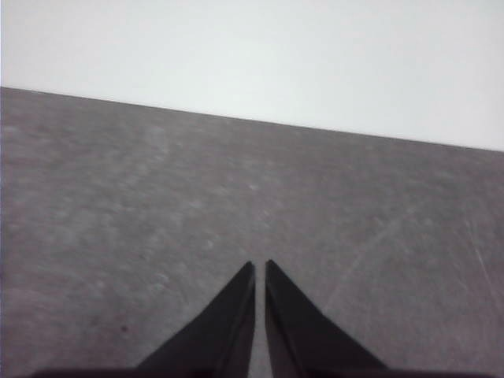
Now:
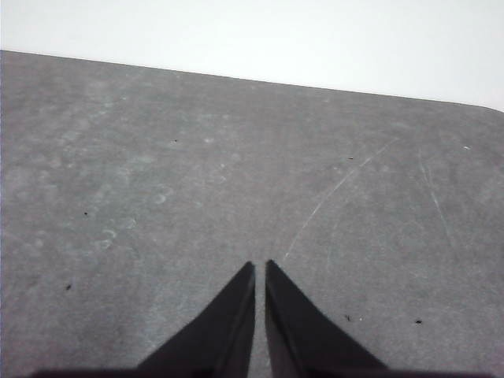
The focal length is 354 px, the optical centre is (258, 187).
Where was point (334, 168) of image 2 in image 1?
[375, 219]
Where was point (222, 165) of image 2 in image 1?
[266, 213]
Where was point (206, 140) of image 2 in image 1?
[252, 187]
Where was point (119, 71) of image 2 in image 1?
[174, 117]
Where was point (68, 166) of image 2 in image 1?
[128, 210]
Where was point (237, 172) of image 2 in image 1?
[279, 220]
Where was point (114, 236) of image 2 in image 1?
[166, 281]
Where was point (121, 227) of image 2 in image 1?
[172, 272]
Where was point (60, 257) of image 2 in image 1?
[119, 298]
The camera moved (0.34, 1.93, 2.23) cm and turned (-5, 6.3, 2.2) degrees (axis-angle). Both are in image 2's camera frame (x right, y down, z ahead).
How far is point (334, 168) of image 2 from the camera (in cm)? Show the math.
In image 1: (375, 219)
Lens distortion: small
Corrected for the turn = (375, 219) rotated by (5, -6.3, -2.2) degrees = (333, 184)
Parallax in y = 184 - 168 = 16 px
Pixels from centre = 184 - 187 = -3 px
Depth = (focal length · move down - pixels from centre · move ahead) / parallax = (354 · 1.93 - (-3) · 2.23) / 16 = (683.22 - (-6.69)) / 16 = 689.91 / 16 = 43.1 cm
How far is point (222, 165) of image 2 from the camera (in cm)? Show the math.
In image 1: (266, 213)
Lens distortion: small
Corrected for the turn = (266, 213) rotated by (5, -6.3, -2.2) degrees = (227, 182)
Parallax in y = 182 - 165 = 17 px
Pixels from centre = 182 - 187 = -5 px
Depth = (focal length · move down - pixels from centre · move ahead) / parallax = (354 · 1.93 - (-5) · 2.23) / 17 = (683.22 - (-11.15)) / 17 = 694.37 / 17 = 40.8 cm
